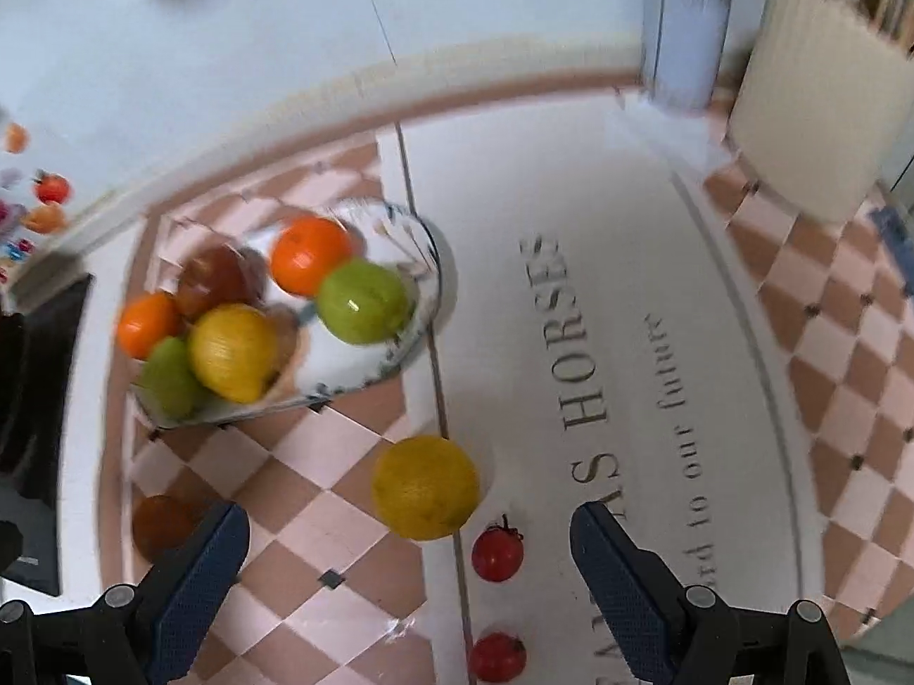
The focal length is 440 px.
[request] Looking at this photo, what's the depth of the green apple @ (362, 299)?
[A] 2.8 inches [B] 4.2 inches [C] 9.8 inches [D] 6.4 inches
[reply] [C] 9.8 inches
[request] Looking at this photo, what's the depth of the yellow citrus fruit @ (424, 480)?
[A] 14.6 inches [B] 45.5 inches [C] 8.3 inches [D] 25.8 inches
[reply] [C] 8.3 inches
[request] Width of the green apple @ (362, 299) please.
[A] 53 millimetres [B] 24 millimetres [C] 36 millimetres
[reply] [A] 53 millimetres
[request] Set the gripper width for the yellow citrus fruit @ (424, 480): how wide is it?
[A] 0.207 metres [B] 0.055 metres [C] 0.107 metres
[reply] [B] 0.055 metres
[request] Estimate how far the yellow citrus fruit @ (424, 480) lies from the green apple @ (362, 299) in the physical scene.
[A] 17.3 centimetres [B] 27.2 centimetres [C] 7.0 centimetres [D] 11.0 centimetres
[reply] [D] 11.0 centimetres
